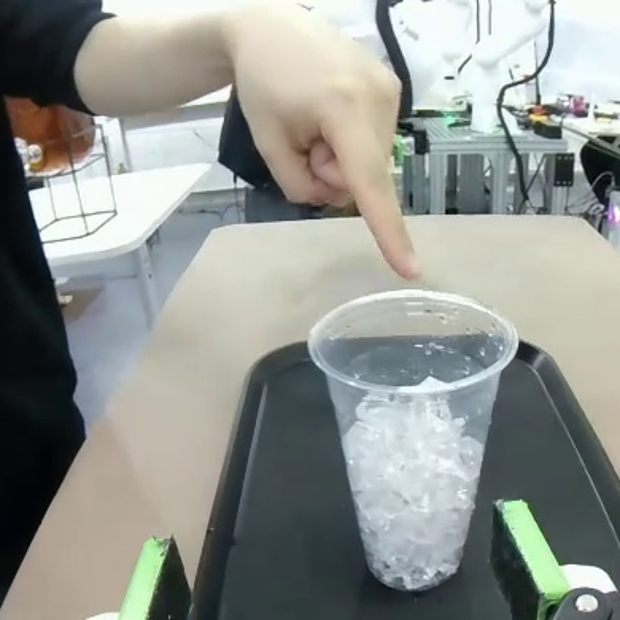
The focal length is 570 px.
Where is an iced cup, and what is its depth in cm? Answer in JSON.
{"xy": [415, 433], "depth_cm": 23.9}
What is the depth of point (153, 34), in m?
0.312
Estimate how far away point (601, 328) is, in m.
0.556
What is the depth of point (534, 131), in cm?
233.3
